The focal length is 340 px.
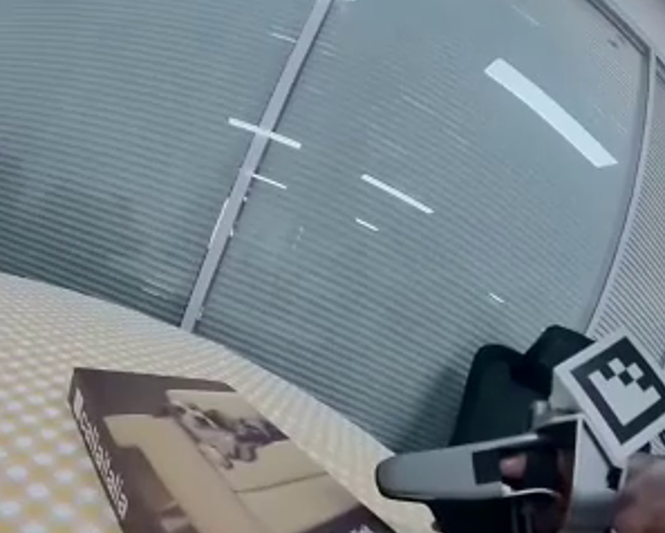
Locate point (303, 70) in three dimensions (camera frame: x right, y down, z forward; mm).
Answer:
(-50, -497, 862)

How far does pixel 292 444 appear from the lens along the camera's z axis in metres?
0.25

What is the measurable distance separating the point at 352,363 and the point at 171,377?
653 mm

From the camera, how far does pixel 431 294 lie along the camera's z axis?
0.91 metres

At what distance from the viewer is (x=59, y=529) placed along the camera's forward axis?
0.299 ft

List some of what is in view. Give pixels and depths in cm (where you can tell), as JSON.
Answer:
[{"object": "glass wall", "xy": [247, 122]}, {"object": "brown book", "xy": [225, 500], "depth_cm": 14.6}]

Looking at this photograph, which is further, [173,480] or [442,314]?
[442,314]

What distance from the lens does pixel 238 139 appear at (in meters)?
0.82

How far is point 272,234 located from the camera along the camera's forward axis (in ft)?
2.74

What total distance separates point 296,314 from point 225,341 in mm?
193

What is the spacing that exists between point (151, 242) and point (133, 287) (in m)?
0.12

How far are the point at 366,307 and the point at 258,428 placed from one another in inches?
25.34

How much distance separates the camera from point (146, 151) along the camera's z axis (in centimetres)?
77.2

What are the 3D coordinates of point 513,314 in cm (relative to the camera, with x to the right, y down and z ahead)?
(51.8, 11.1, 96.7)

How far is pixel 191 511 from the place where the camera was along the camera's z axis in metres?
0.12

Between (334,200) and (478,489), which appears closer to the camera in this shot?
(478,489)

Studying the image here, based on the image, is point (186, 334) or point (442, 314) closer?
point (186, 334)

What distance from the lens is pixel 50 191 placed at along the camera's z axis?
71.1 centimetres
